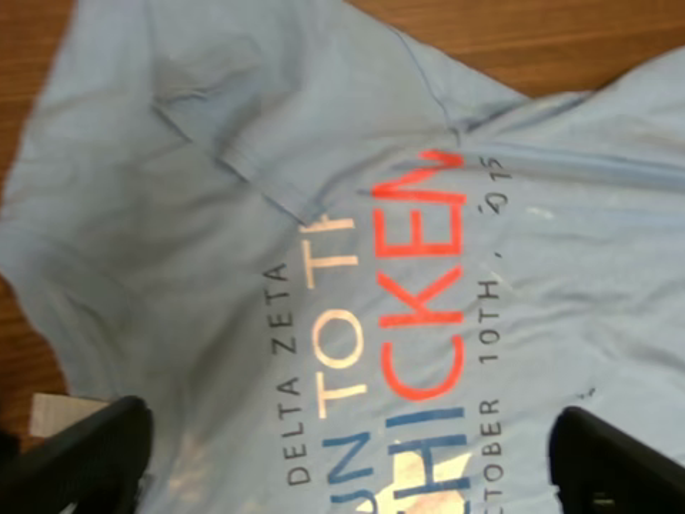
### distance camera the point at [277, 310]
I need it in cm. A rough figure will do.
Roughly 29 cm

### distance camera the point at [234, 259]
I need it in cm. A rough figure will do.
Roughly 28 cm

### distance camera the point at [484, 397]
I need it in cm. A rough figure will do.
Roughly 32 cm

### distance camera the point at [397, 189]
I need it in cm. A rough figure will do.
Roughly 29 cm

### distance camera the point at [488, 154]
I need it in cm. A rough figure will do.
Roughly 29 cm

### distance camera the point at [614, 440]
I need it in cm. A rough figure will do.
Roughly 7 cm

